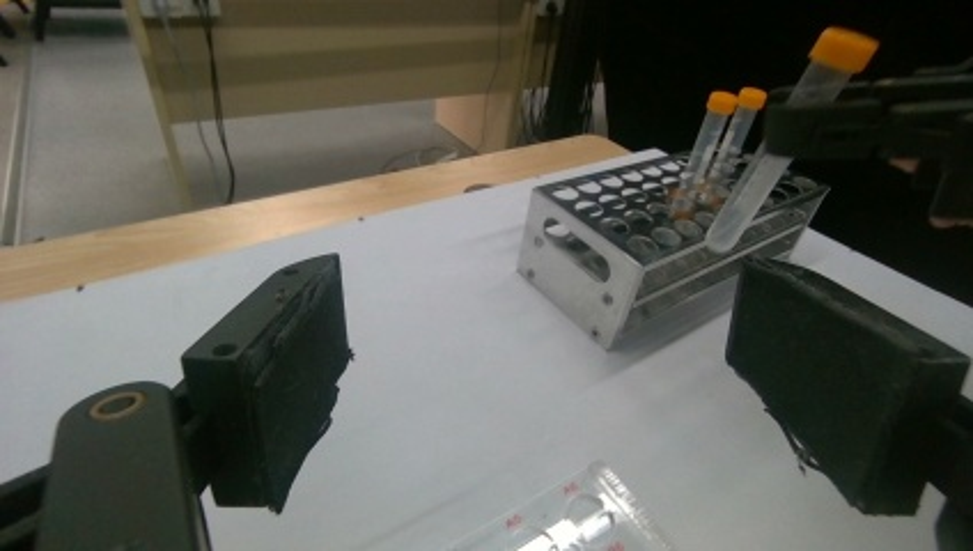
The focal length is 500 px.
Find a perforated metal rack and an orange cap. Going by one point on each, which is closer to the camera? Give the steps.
Perforated metal rack: at (616, 258), depth: about 30.4 cm
Orange cap: at (843, 51), depth: about 19.7 cm
Compare the depths: 19.7 < 30.4
Closer to the camera: orange cap
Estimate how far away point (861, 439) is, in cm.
7.2
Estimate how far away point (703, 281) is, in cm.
36.6
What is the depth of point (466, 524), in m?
0.233
